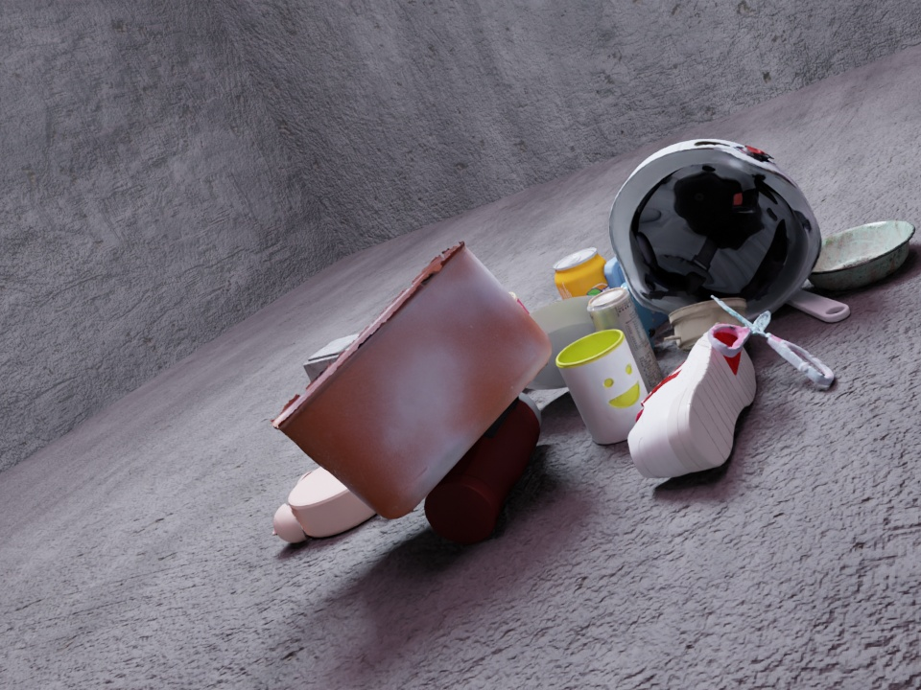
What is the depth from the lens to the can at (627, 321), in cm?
104.6
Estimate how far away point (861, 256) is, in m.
1.128
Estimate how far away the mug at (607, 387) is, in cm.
99.8
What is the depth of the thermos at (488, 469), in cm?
96.7
